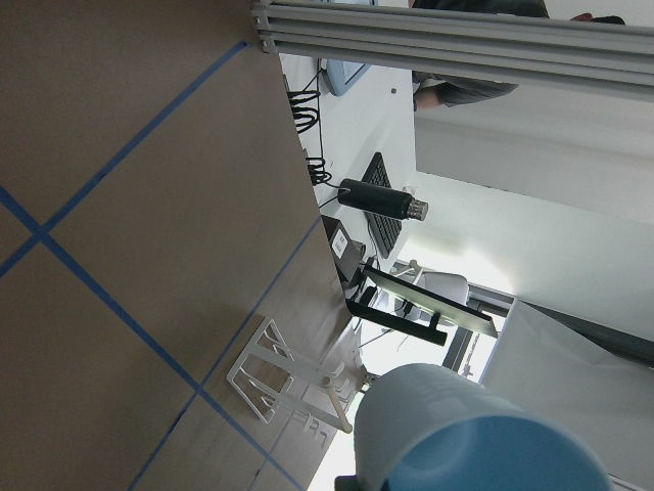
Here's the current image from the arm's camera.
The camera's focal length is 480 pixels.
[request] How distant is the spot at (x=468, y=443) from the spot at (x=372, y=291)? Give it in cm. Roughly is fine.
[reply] 143 cm
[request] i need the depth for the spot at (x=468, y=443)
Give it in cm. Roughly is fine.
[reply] 18 cm
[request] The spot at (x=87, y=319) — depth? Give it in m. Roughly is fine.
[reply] 0.53 m
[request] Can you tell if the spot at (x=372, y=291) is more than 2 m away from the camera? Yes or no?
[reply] no
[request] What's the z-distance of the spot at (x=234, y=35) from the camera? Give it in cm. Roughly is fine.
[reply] 60 cm
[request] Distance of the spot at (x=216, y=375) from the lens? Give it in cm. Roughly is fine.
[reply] 79 cm
